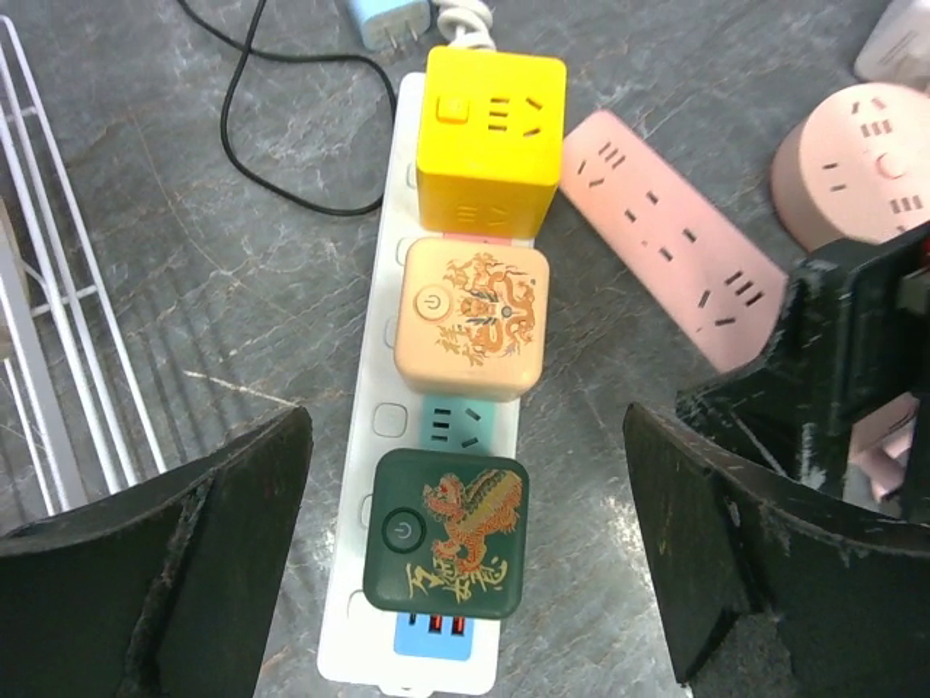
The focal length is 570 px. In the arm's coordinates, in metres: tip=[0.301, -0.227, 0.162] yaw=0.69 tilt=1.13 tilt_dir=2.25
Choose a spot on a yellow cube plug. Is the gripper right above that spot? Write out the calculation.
Yellow cube plug: pixel (491, 124)
Going straight down, the gripper lands at: (464, 445)
Gap right in the image ≈ 0.010 m
Gap up in the image ≈ 0.129 m
Image right, in the arm's axes = (cos(yaw), sin(yaw)) = (cos(0.69), sin(0.69)) = (0.771, 0.637)
Image up, in the arm's axes = (-sin(yaw), cos(yaw)) = (-0.637, 0.771)
Move = gap right × image right + gap up × image up = 0.010 × (0.771, 0.637) + 0.129 × (-0.637, 0.771) = (-0.074, 0.106) m
Goal = tip + move = (0.301, -0.227) + (-0.074, 0.106) = (0.227, -0.121) m
Distance to move = √((-0.074)² + 0.106²) = 0.129 m
Lined up (within 0.02 m)? 0.129 ≥ 0.02, so no
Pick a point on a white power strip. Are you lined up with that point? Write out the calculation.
White power strip: pixel (356, 639)
Going straight down, the gripper lands at: (464, 445)
Gap right in the image ≈ -0.046 m
Gap up in the image ≈ -0.079 m
Image right, in the arm's axes = (cos(yaw), sin(yaw)) = (cos(0.69), sin(0.69)) = (0.771, 0.637)
Image up, in the arm's axes = (-sin(yaw), cos(yaw)) = (-0.637, 0.771)
Move = gap right × image right + gap up × image up = -0.046 × (0.771, 0.637) + (-0.079) × (-0.637, 0.771) = (0.015, -0.090) m
Goal = tip + move = (0.301, -0.227) + (0.015, -0.090) = (0.316, -0.317) m
Distance to move = √(0.015² + (-0.090)²) = 0.091 m
Lined up (within 0.02 m)? 0.091 ≥ 0.02, so no
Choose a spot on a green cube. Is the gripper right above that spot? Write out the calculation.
Green cube: pixel (446, 527)
Going straight down, the gripper lands at: (464, 445)
Gap right in the image ≈ -0.006 m
Gap up in the image ≈ -0.030 m
Image right, in the arm's axes = (cos(yaw), sin(yaw)) = (cos(0.69), sin(0.69)) = (0.771, 0.637)
Image up, in the arm's axes = (-sin(yaw), cos(yaw)) = (-0.637, 0.771)
Move = gap right × image right + gap up × image up = -0.006 × (0.771, 0.637) + (-0.030) × (-0.637, 0.771) = (0.014, -0.027) m
Goal = tip + move = (0.301, -0.227) + (0.014, -0.027) = (0.315, -0.254) m
Distance to move = √(0.014² + (-0.027)²) = 0.030 m
Lined up (within 0.02 m)? 0.030 ≥ 0.02, so no
